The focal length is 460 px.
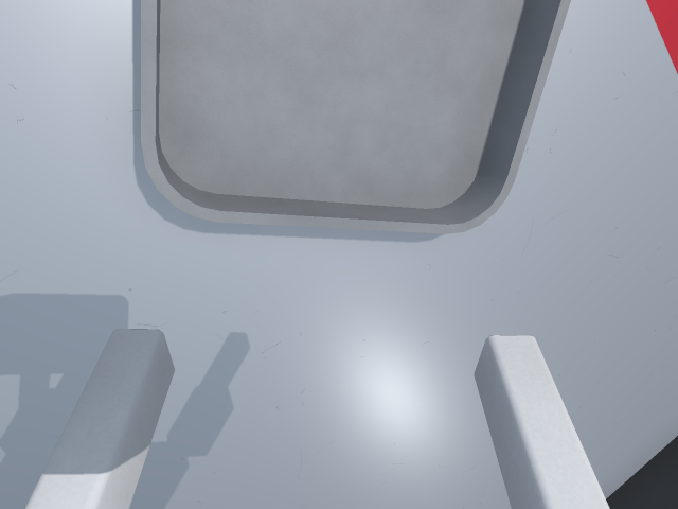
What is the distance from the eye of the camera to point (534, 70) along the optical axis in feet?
0.994

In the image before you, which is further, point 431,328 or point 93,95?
point 431,328

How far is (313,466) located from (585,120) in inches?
15.24

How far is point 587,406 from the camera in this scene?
1.745 feet

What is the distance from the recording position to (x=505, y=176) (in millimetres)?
327

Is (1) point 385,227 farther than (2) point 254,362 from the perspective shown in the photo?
No

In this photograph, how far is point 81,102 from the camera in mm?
265

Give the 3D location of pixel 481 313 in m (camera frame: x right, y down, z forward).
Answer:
(0.130, 0.054, 0.424)

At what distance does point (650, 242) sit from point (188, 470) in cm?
47.9

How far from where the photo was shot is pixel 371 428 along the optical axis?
44.4cm

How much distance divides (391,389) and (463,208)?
186 mm

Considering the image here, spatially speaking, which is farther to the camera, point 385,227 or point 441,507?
point 441,507

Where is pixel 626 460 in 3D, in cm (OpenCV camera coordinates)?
(37.8, 27.1, 60.7)

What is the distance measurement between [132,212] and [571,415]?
0.507 metres

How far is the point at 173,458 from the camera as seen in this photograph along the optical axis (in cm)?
39.0

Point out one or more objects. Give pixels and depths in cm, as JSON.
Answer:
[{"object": "tray", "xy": [342, 108], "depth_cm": 30.7}]

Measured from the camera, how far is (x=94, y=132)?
0.897ft

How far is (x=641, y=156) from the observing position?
40.2 centimetres
